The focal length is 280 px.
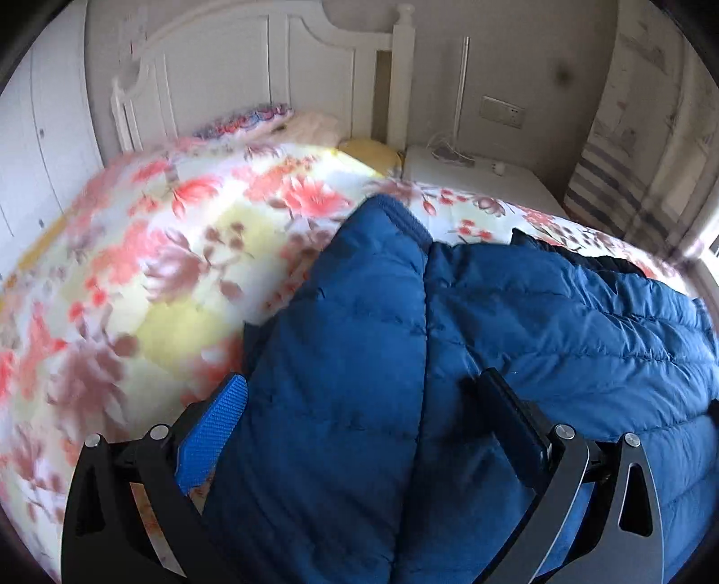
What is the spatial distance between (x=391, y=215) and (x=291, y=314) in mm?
93

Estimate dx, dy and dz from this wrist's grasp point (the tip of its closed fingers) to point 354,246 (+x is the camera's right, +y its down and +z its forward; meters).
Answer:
(-0.003, -0.063, 0.018)

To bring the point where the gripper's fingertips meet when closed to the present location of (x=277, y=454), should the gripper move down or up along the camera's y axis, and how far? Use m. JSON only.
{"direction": "down", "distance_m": 0.021}

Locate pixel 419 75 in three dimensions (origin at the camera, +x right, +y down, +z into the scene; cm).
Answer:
(19.7, -75.2, 70.4)

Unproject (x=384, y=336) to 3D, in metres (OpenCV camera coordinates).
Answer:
(0.009, 0.016, 0.115)

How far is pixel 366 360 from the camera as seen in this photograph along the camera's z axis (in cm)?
10.8

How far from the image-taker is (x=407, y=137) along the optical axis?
0.879 meters

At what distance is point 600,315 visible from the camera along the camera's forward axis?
0.411 ft

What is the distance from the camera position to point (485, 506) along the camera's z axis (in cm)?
7.0

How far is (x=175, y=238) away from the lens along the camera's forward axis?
0.188 m

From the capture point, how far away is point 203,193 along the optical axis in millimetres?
227

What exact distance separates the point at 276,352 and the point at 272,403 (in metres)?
0.022

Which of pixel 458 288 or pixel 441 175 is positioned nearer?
pixel 458 288

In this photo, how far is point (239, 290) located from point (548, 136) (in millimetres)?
1135

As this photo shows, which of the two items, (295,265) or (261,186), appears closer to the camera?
(295,265)

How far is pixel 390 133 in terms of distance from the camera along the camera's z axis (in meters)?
0.859

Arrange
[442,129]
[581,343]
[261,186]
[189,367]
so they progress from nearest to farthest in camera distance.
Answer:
[581,343] < [189,367] < [261,186] < [442,129]

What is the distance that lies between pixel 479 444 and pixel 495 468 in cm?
1.2

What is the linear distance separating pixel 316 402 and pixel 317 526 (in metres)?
0.047

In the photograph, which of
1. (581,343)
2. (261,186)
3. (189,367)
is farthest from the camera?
(261,186)

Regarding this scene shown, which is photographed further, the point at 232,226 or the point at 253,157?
the point at 253,157

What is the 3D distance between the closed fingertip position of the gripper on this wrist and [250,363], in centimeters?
6.1

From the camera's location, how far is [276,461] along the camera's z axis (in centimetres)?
8.4

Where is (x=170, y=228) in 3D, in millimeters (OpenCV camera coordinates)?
(-162, -59, 191)

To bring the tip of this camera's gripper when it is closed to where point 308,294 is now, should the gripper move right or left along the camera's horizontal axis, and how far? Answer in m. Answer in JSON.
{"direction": "left", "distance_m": 0.025}

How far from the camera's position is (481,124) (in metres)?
0.791

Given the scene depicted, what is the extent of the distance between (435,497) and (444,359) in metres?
0.057
